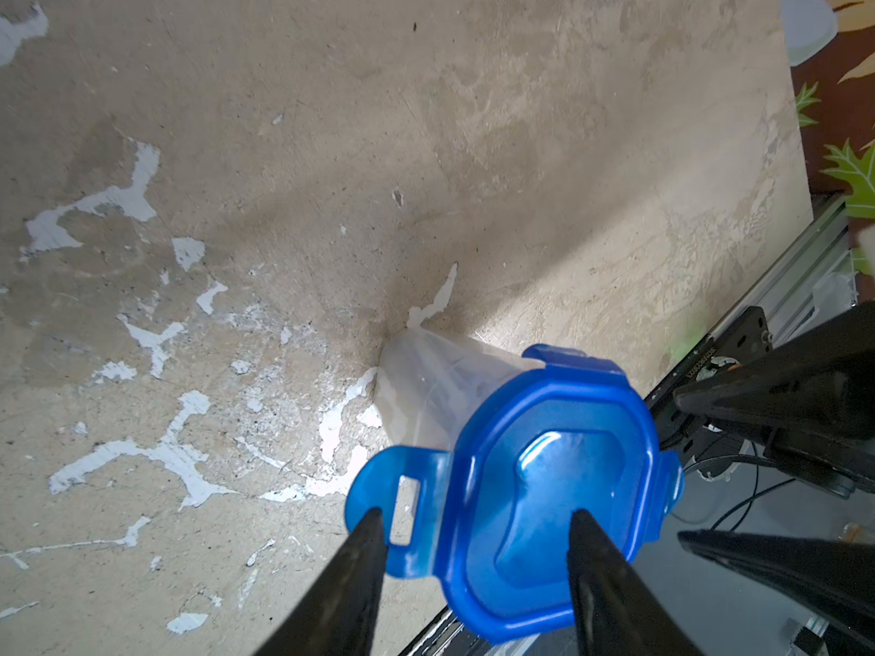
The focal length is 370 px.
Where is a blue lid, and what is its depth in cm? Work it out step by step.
Position in the image: (558, 443)
Edges: (422, 575), (650, 415)
Span in the image = √((650 - 422)² + (575 - 415)²) = 279 px
Real span ≈ 8.7 cm
Depth = focal length · real span / span in the image = 370 · 8.7 / 279 = 11.5 cm
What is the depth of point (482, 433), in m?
0.101
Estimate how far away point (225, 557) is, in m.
0.210
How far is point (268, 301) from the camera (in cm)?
20.2
